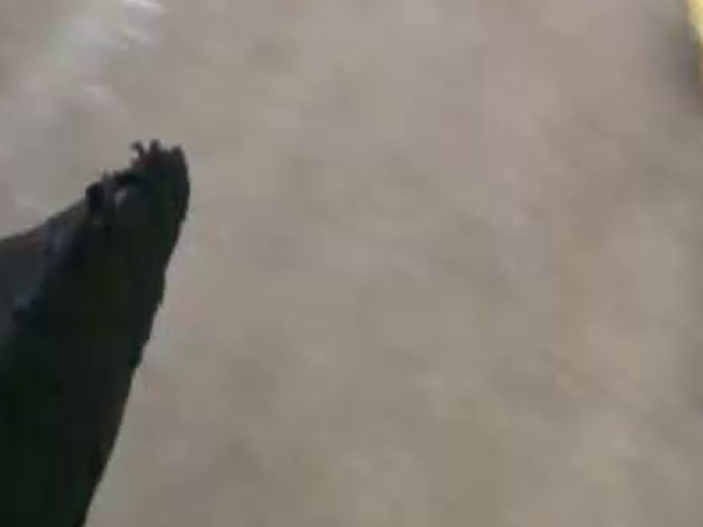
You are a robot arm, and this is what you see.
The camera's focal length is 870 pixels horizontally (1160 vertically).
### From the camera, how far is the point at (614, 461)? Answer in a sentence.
Along the camera's viewing axis, the point at (614, 461) is 419 millimetres out.

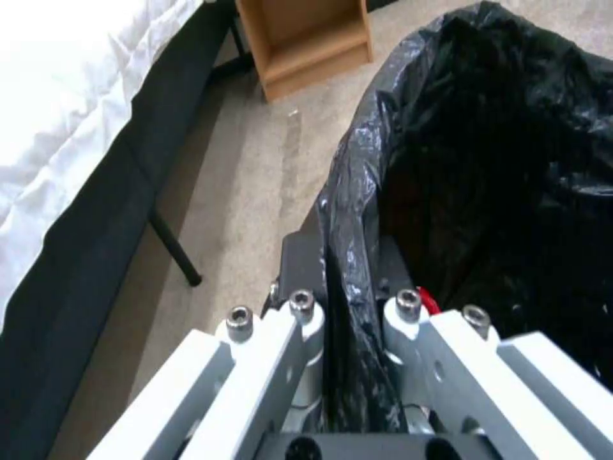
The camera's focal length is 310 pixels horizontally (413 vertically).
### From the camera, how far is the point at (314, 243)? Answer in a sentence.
Along the camera's viewing axis, the point at (314, 243) is 114 millimetres out.

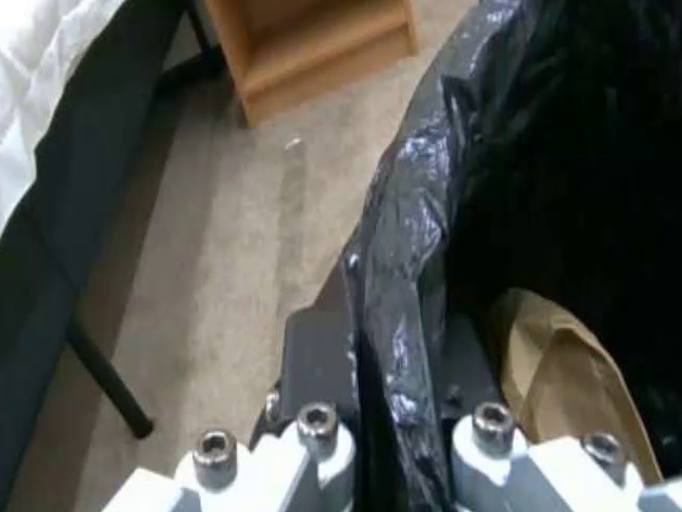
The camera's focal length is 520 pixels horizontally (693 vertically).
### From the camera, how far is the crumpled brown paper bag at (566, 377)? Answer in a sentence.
Along the camera's viewing axis, the crumpled brown paper bag at (566, 377) is 202 millimetres out.

